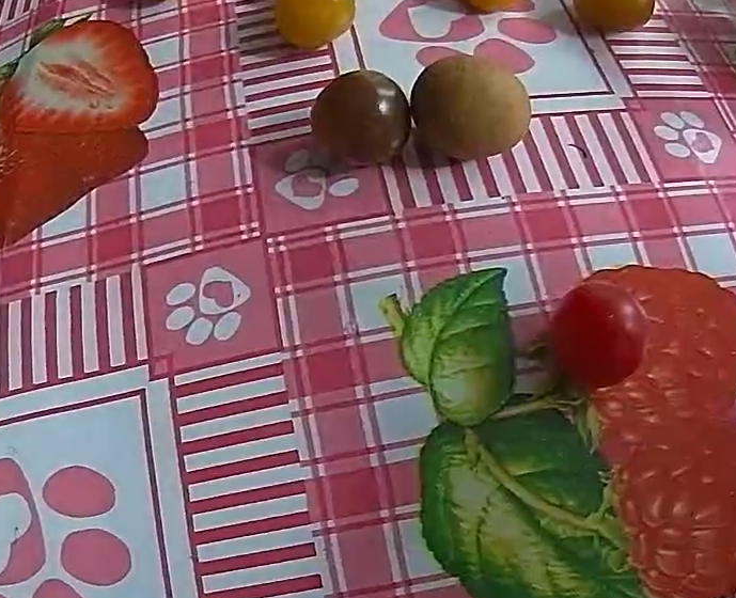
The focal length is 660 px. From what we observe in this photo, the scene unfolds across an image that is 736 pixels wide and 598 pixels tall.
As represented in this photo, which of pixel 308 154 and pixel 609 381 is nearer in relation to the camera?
pixel 609 381

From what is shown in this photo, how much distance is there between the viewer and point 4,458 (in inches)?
5.21

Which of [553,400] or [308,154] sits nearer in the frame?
[553,400]

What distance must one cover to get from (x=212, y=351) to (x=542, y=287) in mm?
74

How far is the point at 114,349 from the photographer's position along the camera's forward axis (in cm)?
14.3

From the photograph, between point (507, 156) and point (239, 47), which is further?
point (239, 47)

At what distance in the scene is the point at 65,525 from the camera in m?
0.126

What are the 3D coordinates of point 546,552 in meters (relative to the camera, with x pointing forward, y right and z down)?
(0.119, 0.036, 0.049)

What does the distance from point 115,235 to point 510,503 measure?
0.367 ft

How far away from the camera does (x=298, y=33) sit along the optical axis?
0.170m

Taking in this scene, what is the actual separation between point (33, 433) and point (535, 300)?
0.117m

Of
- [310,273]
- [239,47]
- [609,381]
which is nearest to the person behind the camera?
[609,381]

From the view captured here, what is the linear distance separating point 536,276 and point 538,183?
0.026 metres

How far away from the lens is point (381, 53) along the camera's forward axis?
0.579 ft

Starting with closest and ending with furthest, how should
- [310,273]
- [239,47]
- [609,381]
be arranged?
[609,381]
[310,273]
[239,47]

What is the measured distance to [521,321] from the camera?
14.0 centimetres

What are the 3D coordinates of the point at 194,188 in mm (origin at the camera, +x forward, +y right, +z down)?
(160, -42, -29)

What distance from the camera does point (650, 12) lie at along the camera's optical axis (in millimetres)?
170

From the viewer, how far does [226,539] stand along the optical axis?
0.406 feet

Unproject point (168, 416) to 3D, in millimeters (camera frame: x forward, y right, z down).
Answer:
(135, -43, 24)

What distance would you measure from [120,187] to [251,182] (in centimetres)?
3.5

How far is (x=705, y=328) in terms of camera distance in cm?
13.9

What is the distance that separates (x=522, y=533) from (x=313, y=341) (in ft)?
0.194
